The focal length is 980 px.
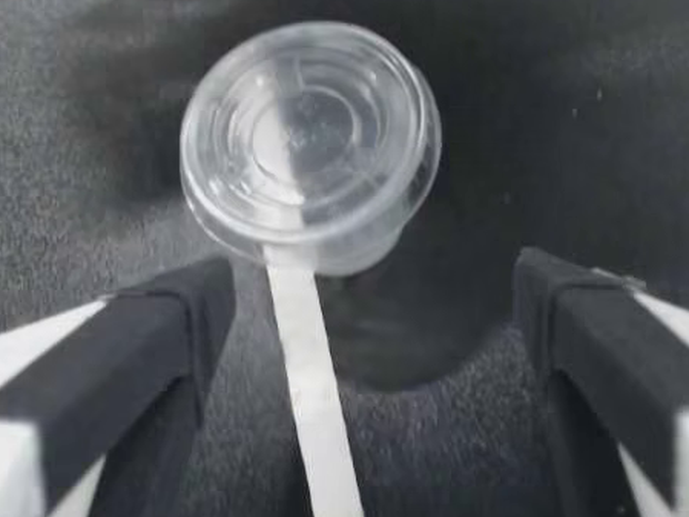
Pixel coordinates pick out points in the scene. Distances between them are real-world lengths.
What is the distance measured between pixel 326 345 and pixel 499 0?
84mm

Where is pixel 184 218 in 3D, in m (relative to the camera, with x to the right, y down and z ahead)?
(-0.032, -0.008, 0.199)

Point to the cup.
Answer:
[309,148]

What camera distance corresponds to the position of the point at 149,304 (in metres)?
0.100

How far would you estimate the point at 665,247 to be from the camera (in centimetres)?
17.9

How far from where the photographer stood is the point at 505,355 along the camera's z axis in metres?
0.175

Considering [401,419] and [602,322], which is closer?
[602,322]

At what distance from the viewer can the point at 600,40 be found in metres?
0.199

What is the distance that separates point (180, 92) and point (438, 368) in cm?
8.4

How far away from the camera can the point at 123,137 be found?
0.210 meters

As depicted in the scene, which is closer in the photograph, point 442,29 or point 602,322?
point 602,322

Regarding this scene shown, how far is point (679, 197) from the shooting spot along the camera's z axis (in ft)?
0.599

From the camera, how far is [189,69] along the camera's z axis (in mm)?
214

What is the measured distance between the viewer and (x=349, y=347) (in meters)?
0.181

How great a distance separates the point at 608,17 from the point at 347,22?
2.14 inches

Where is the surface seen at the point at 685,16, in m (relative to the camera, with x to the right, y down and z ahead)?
(0.069, -0.049, 0.198)

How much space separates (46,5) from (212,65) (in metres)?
0.047

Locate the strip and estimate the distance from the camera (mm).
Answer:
[323, 421], 175 mm
